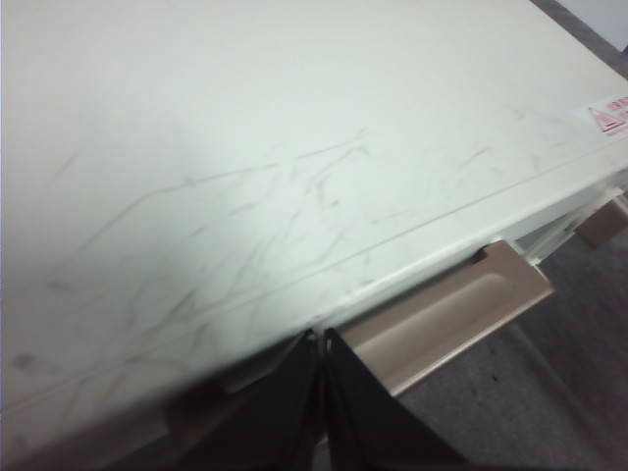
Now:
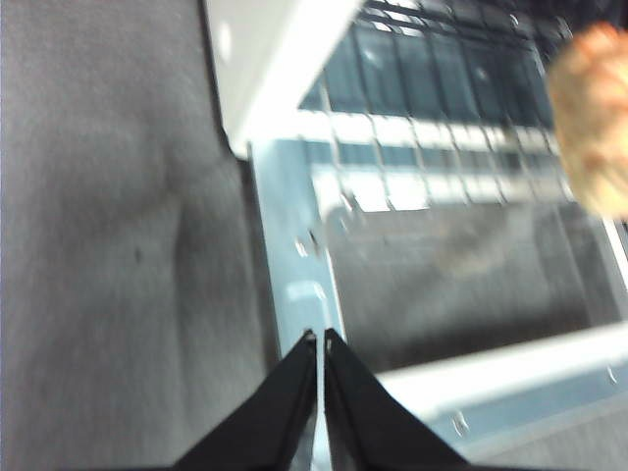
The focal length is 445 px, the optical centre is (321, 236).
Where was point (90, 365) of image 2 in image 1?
out of view
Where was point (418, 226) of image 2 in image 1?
out of view
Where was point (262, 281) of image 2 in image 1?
out of view
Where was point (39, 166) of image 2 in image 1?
out of view
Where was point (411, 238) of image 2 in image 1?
out of view
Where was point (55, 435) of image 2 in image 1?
out of view
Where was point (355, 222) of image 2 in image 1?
out of view
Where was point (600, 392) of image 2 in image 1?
out of view
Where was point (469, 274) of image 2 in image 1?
out of view
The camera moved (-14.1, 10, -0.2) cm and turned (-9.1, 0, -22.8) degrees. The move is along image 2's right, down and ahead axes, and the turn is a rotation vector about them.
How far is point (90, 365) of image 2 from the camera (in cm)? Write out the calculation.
Match in image 1: out of view, so can't triangulate
Estimated depth ~ 19.9 cm
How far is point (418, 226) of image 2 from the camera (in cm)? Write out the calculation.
Match in image 1: out of view, so can't triangulate
Estimated depth ~ 30.3 cm
